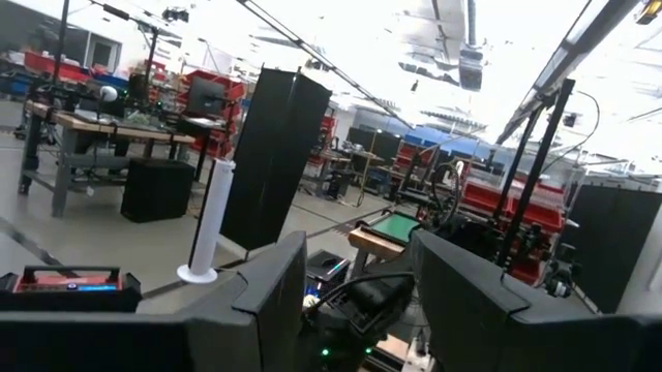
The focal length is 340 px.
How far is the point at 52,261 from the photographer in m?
2.266

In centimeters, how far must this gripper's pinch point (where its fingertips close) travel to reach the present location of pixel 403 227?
230.5

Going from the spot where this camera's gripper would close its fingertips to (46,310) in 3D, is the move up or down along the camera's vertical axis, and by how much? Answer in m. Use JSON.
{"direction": "down", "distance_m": 0.480}

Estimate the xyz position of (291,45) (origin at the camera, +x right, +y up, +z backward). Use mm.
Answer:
(-743, 2535, -5917)

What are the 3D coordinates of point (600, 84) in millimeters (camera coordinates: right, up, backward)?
(3523, 1380, -4360)

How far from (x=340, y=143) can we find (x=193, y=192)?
115.56 inches

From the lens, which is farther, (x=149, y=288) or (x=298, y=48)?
(x=298, y=48)

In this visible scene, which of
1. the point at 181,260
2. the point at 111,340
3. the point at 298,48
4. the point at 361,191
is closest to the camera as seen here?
the point at 111,340

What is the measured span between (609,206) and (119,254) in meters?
5.586

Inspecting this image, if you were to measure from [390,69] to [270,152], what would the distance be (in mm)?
3805

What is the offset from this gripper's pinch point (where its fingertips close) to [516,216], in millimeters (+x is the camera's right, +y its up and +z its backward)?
(939, -124, -1612)

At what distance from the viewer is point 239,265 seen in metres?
3.091

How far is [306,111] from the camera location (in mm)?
3336

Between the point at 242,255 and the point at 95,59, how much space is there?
4.002m

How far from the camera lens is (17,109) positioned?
15.389ft

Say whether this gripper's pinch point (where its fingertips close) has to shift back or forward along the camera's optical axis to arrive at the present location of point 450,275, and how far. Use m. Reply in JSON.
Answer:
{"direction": "back", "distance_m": 0.030}

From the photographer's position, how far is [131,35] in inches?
198.99

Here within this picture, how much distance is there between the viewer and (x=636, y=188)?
170.15 inches

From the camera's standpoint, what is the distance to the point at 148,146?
369.6cm

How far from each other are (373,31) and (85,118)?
451.4 cm

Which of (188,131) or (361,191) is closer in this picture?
(188,131)

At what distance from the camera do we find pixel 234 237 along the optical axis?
3414 mm

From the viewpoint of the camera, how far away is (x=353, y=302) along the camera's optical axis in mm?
467

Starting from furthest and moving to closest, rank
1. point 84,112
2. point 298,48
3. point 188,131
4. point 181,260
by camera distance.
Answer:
1. point 298,48
2. point 188,131
3. point 84,112
4. point 181,260

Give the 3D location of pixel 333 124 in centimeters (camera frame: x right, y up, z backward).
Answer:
(1.0, 121.5, -633.0)

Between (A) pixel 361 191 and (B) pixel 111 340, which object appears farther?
(A) pixel 361 191

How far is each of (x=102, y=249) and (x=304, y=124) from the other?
2.043 metres
